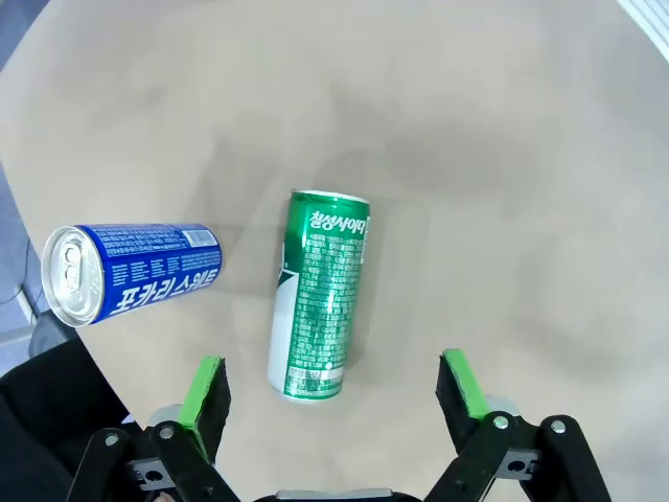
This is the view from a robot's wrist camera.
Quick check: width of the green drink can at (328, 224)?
0.048 meters
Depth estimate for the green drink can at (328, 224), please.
0.216 meters
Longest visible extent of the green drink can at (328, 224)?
0.128 meters
